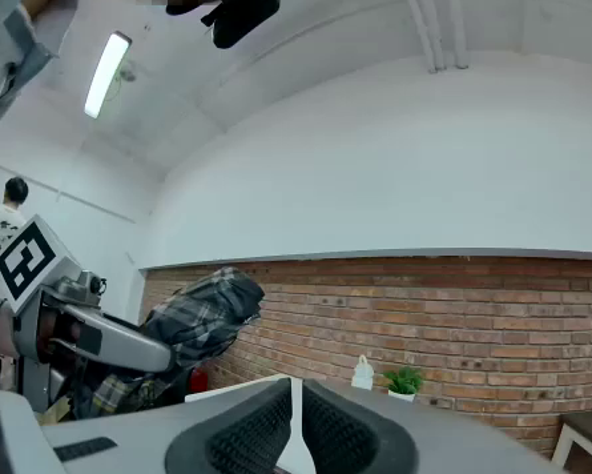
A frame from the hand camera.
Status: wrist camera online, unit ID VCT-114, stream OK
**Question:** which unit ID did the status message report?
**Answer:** The reported unit ID is VCT-114.

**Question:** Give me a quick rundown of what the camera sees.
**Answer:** It's an indoor room seen from low down, with gripper jaws at the bottom edge and a light tabletop behind them. The far wall is brick below and white above, with a small potted plant in front of it. On the left there's a robot arm with a black-and-white marker and some plaid fabric, plus a person partly in view at the edge.

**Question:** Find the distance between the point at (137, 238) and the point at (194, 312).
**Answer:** About 3727 mm, straight-line.

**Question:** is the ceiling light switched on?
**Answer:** Yes, it's lit.

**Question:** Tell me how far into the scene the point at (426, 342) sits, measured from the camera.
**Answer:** It's 730 mm away.

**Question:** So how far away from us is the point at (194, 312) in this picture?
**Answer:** It's 162 mm away.

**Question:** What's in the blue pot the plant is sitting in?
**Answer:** The pot is white, not blue; it holds a green leafy plant.

